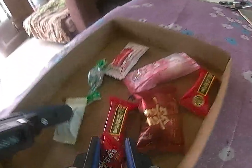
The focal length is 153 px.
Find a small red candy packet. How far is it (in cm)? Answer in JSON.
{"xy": [111, 161], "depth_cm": 11.3}
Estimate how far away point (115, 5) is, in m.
1.050
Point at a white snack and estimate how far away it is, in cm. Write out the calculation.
Pixel: (70, 122)
Edge pixels: (63, 143), (76, 97)
Span in pixels = sqrt((76 - 63)^2 + (143 - 97)^2) = 48 px
Actual span: about 5.9 cm
Distance = focal length * actual span / span in pixels = 153 * 5.9 / 48 = 18.8 cm
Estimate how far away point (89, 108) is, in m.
0.192
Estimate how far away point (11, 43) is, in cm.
229.0
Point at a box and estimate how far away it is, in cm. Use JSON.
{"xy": [216, 104], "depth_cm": 12.4}
